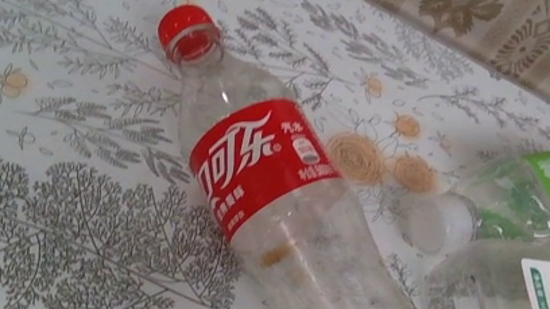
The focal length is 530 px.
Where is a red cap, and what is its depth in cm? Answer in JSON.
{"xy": [184, 18], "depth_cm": 26.8}
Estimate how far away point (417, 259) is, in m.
0.305
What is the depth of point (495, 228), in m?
0.277
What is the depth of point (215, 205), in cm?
24.1
